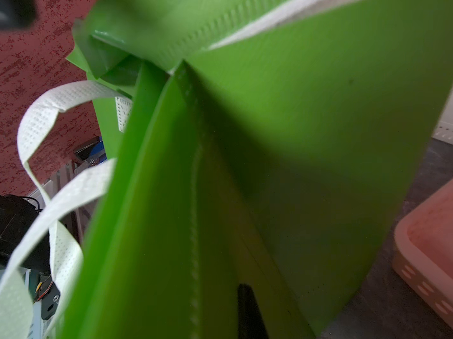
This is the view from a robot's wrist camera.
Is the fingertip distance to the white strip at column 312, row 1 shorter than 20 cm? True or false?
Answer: True.
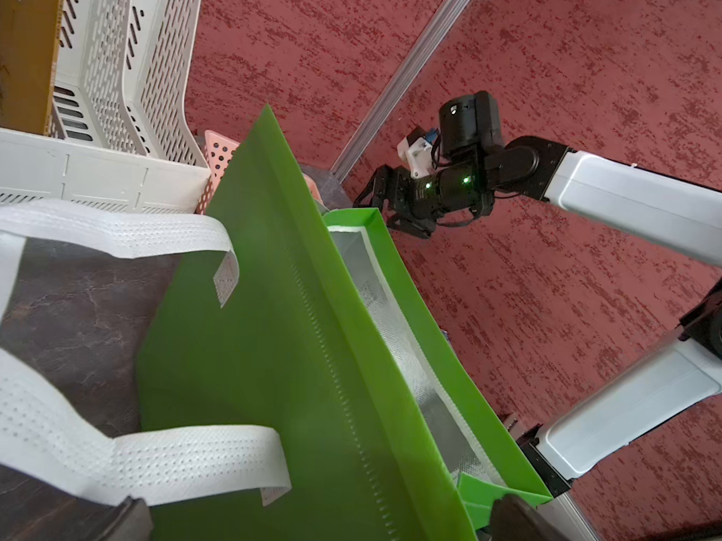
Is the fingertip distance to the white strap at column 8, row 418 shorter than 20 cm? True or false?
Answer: True.
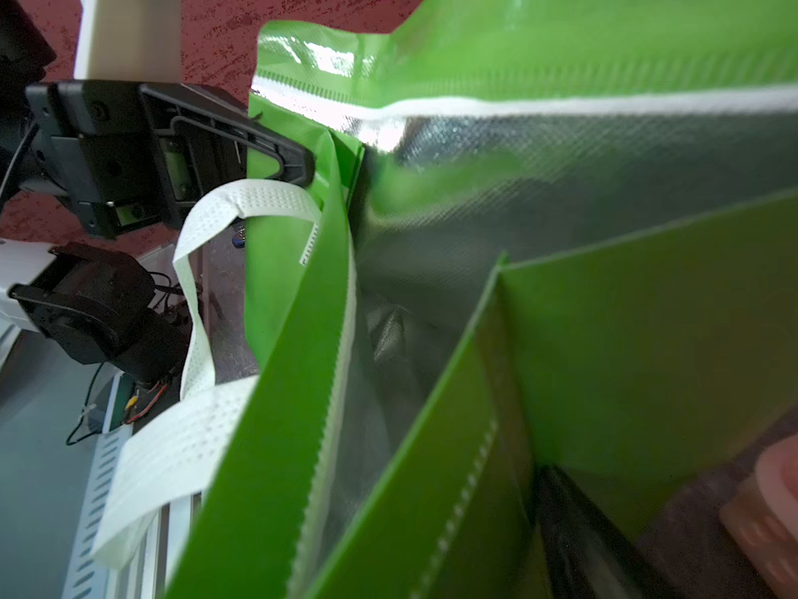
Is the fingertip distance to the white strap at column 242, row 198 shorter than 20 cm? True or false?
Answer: True.
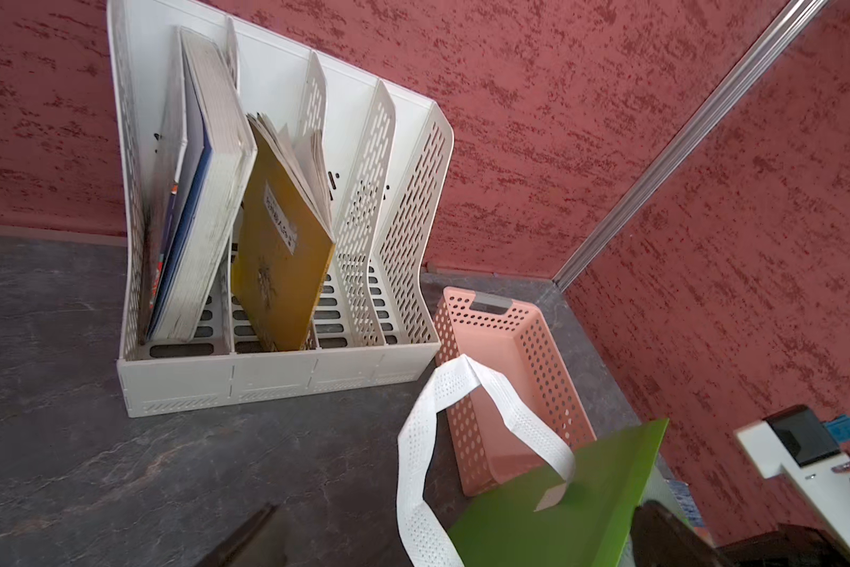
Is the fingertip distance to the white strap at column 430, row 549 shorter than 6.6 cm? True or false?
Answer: False.
